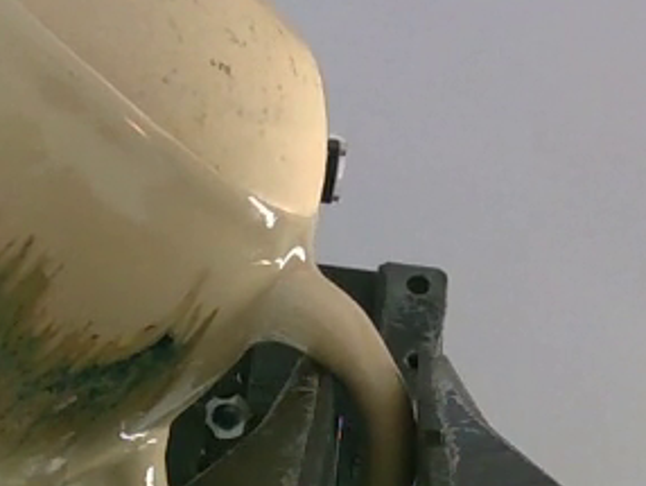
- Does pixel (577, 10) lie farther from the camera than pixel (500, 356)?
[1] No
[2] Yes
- 1
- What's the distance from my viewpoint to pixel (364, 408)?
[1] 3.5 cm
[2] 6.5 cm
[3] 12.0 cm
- 3
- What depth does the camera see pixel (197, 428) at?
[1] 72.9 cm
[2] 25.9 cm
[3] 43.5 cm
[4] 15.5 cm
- 2
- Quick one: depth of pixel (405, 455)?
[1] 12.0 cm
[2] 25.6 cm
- 1
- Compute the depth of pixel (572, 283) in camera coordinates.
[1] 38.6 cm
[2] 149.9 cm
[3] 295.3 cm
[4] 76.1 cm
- 4
